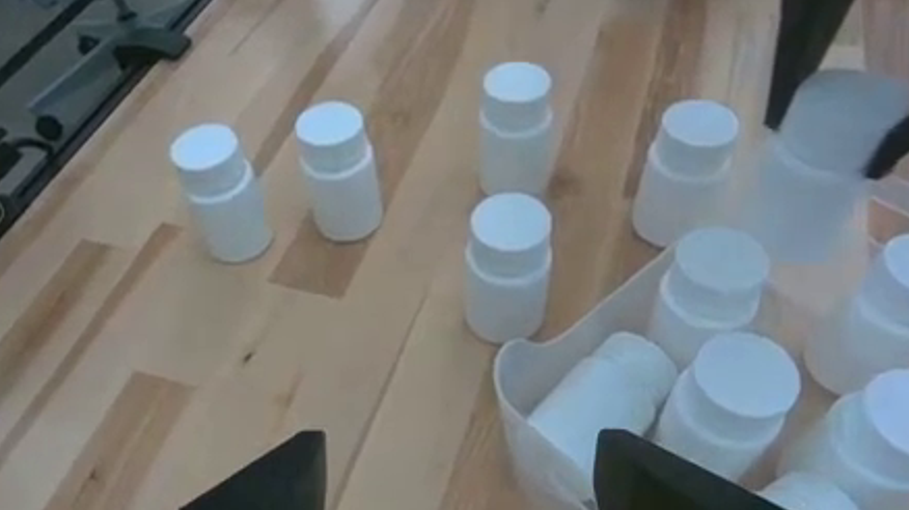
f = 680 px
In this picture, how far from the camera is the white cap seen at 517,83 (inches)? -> 13.9 in
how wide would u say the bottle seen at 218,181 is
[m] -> 0.037 m
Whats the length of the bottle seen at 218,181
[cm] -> 7.6 cm
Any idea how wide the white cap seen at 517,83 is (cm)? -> 3.3 cm
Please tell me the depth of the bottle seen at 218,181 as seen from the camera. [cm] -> 34.6 cm
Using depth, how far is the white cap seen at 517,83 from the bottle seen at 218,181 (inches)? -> 6.4 in
